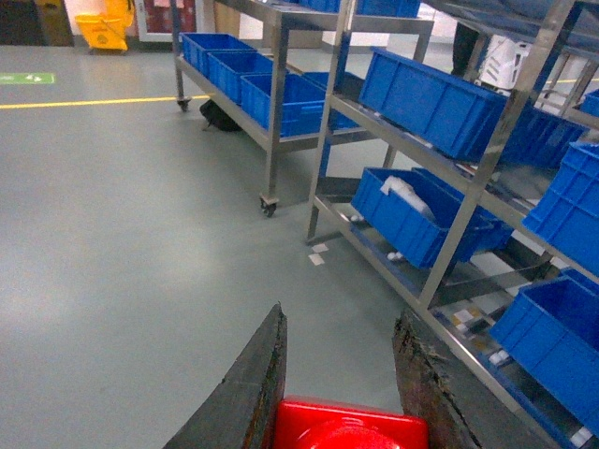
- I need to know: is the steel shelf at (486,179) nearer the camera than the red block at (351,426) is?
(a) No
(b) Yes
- a
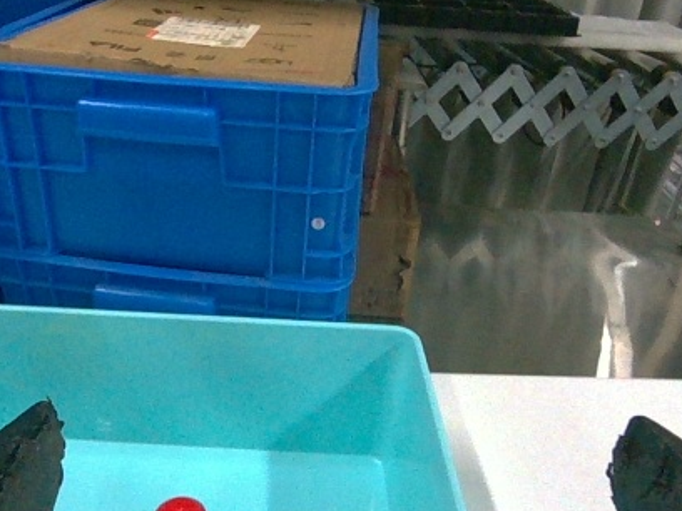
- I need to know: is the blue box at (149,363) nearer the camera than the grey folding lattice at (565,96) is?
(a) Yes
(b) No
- a
